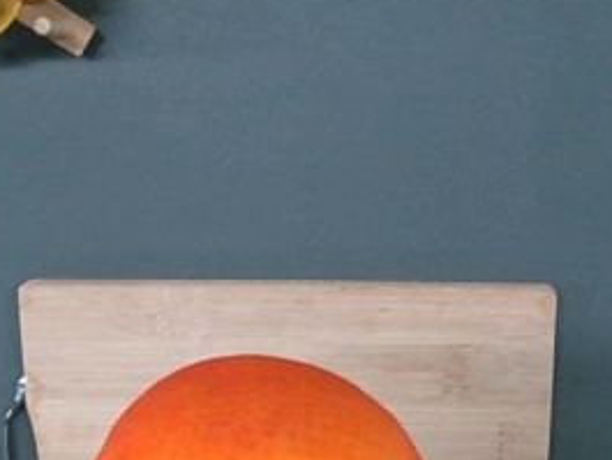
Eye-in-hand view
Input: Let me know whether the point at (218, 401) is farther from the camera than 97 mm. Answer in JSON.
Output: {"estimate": true}
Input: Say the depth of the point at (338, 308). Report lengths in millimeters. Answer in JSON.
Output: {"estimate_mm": 544}
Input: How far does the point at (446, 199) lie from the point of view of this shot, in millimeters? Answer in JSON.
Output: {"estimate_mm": 544}
